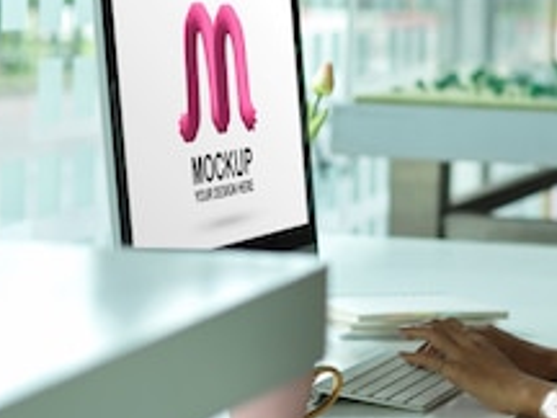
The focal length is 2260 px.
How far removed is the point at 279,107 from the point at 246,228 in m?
0.19

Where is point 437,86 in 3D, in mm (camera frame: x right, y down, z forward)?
(379, -293, 5378)

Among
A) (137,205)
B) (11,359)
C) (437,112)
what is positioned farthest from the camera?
(437,112)

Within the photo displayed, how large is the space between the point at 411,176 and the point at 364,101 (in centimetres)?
21

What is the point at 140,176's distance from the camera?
2182 mm

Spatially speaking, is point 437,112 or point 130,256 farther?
point 437,112

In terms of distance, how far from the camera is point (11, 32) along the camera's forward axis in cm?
390

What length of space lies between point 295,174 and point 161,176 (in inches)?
15.6

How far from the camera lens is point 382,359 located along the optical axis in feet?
7.97

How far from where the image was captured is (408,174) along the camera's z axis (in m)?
5.30

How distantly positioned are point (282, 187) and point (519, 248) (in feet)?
4.24

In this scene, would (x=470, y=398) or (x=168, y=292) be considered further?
(x=470, y=398)

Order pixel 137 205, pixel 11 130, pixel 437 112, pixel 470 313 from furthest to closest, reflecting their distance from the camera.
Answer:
1. pixel 437 112
2. pixel 11 130
3. pixel 470 313
4. pixel 137 205

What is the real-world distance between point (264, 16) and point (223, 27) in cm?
13

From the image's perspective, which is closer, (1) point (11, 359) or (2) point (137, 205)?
(1) point (11, 359)

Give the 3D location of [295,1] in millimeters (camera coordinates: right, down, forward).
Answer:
(19, -240, 2607)

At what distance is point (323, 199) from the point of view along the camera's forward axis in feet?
20.4

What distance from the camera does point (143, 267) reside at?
1.29 m

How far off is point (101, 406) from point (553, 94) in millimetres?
4392

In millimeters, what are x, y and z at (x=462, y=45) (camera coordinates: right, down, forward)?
(458, -407, 5587)

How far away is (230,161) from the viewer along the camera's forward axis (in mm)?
2392

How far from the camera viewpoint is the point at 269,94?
8.29 ft

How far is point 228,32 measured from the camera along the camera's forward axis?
2.43 metres
